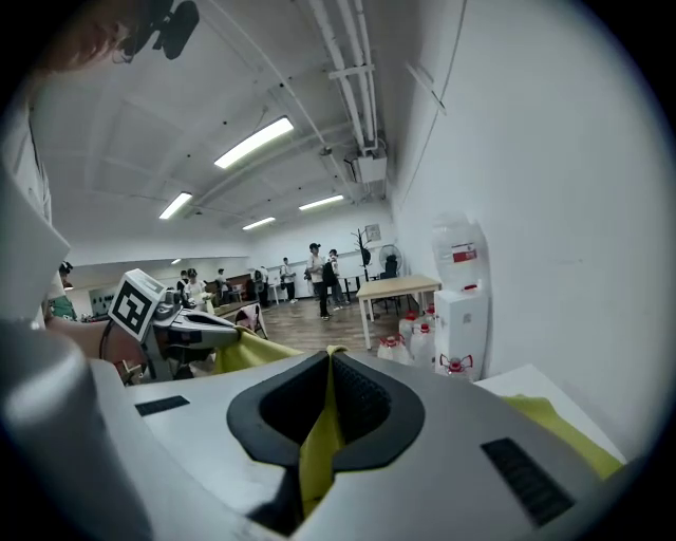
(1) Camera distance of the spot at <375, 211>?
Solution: 15.7 ft.
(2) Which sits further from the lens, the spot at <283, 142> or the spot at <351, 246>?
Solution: The spot at <351, 246>.
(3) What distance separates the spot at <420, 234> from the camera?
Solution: 7.0 ft.
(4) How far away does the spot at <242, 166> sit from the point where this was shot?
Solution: 8.7 ft.
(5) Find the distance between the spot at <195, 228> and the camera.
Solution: 12.3 ft.
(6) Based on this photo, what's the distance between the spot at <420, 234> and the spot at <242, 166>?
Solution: 11.8 ft.
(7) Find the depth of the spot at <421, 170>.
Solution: 4.9 ft.
